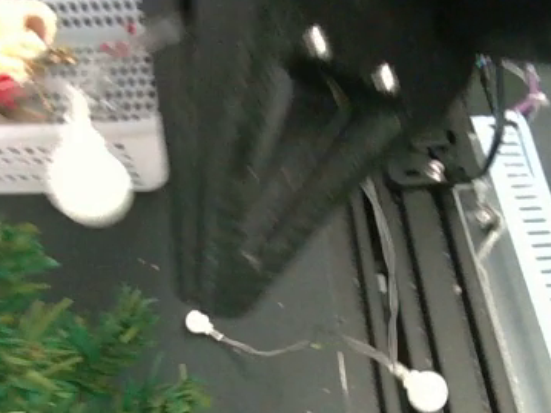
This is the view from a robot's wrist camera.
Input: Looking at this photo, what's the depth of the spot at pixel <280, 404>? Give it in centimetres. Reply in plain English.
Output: The depth is 37 centimeters.
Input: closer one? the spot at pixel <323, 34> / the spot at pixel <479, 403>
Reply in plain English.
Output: The spot at pixel <323, 34>, it seems.
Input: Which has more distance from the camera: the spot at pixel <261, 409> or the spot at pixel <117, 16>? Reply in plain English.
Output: The spot at pixel <117, 16> is the more distant one.
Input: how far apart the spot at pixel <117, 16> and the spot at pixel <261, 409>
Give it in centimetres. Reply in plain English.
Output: The distance is about 40 centimeters.
